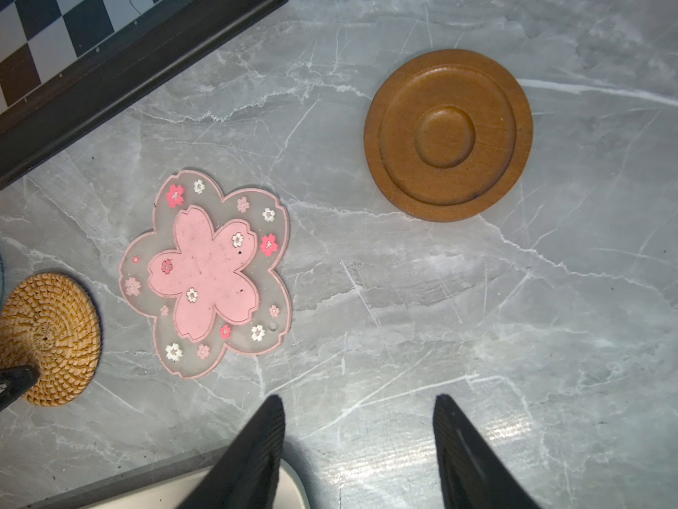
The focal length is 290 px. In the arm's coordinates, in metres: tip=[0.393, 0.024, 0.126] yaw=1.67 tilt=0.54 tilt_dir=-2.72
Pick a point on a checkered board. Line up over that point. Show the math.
Checkered board: pixel (24, 39)
Going straight down, the gripper lands at: (384, 329)
Gap right in the image ≈ -0.274 m
Gap up in the image ≈ 0.206 m
Image right, in the arm's axes = (cos(yaw), sin(yaw)) = (cos(1.67), sin(1.67)) = (-0.099, 0.995)
Image up, in the arm's axes = (-sin(yaw), cos(yaw)) = (-0.995, -0.099)
Move = gap right * image right + gap up * image up = -0.274 * (-0.099, 0.995) + 0.206 * (-0.995, -0.099) = (-0.178, -0.293) m
New position = tip + move = (0.393, 0.024) + (-0.178, -0.293) = (0.215, -0.269) m
Length of the move = sqrt((-0.178)^2 + (-0.293)^2) = 0.343 m
Lined up to begin with (within 0.02 m)? 0.343 >= 0.02, so no
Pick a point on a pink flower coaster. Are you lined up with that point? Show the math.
Pink flower coaster: pixel (199, 280)
Going straight down, the gripper lands at: (384, 329)
Gap right in the image ≈ -0.147 m
Gap up in the image ≈ 0.032 m
Image right, in the arm's axes = (cos(yaw), sin(yaw)) = (cos(1.67), sin(1.67)) = (-0.099, 0.995)
Image up, in the arm's axes = (-sin(yaw), cos(yaw)) = (-0.995, -0.099)
Move = gap right * image right + gap up * image up = -0.147 * (-0.099, 0.995) + 0.032 * (-0.995, -0.099) = (-0.017, -0.149) m
New position = tip + move = (0.393, 0.024) + (-0.017, -0.149) = (0.376, -0.125) m
Length of the move = sqrt((-0.017)^2 + (-0.149)^2) = 0.150 m
Lined up (within 0.02 m)? 0.150 >= 0.02, so no
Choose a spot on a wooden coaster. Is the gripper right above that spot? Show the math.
Wooden coaster: pixel (448, 122)
Going straight down, the gripper lands at: (384, 329)
Gap right in the image ≈ 0.046 m
Gap up in the image ≈ 0.135 m
Image right, in the arm's axes = (cos(yaw), sin(yaw)) = (cos(1.67), sin(1.67)) = (-0.099, 0.995)
Image up, in the arm's axes = (-sin(yaw), cos(yaw)) = (-0.995, -0.099)
Move = gap right * image right + gap up * image up = 0.046 * (-0.099, 0.995) + 0.135 * (-0.995, -0.099) = (-0.139, 0.032) m
New position = tip + move = (0.393, 0.024) + (-0.139, 0.032) = (0.254, 0.056) m
Length of the move = sqrt((-0.139)^2 + 0.032^2) = 0.143 m
Lined up (within 0.02 m)? 0.143 >= 0.02, so no
